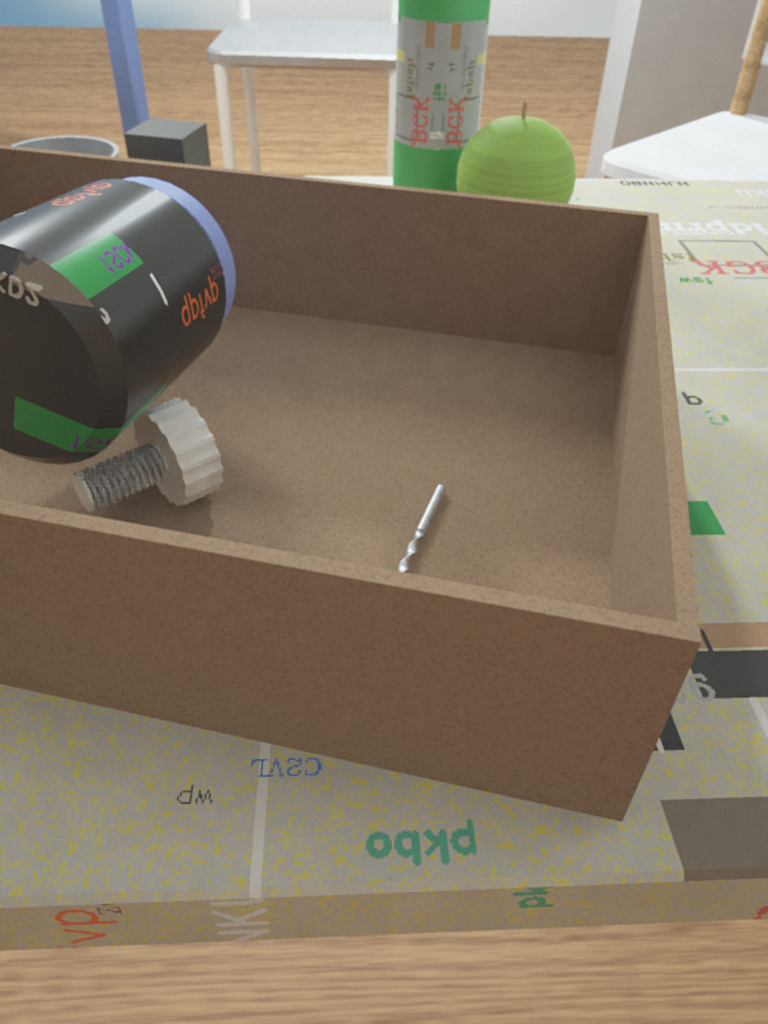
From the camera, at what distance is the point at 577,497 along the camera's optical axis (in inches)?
12.42

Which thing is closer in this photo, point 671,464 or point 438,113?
point 671,464

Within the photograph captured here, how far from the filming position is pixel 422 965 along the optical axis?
0.747 m

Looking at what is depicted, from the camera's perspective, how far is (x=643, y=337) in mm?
303

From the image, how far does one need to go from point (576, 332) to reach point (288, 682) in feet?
0.868

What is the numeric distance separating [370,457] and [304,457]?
0.091ft

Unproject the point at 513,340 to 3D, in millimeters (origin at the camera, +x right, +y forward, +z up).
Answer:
(67, 410, 89)

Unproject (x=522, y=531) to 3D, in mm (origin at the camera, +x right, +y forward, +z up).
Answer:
(53, 299, -7)

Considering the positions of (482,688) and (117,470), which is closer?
(482,688)

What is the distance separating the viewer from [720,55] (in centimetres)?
204.4

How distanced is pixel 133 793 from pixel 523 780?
4.21 inches

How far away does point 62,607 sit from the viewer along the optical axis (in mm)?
210

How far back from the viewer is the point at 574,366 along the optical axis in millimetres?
394

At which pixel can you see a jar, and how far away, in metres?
(103, 311), 0.234 metres

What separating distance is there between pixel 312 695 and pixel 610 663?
0.079 meters

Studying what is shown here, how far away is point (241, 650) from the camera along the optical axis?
8.04 inches

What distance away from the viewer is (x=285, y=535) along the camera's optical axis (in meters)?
0.294

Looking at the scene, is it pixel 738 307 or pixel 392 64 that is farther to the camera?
pixel 392 64
